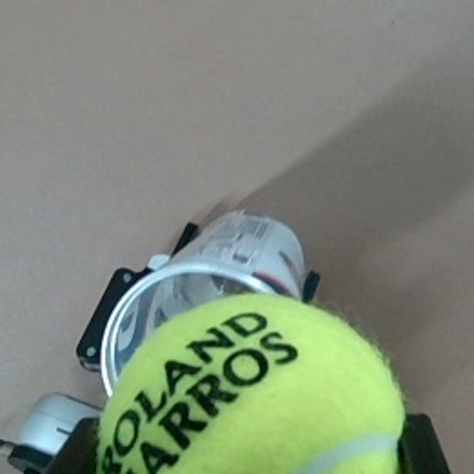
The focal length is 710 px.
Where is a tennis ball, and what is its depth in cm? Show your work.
Position in the image: (249, 425)
Edge pixels: (98, 457), (396, 457)
Size in pixels = 396 - 98 = 298 px
Real size: about 5.5 cm
Depth = focal length * real size / size in pixels = 710 * 5.5 / 298 = 13.1 cm
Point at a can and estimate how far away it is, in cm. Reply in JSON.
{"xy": [269, 249], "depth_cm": 33.5}
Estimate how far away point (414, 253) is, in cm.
46.2
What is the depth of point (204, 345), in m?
0.133
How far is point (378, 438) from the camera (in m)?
0.129
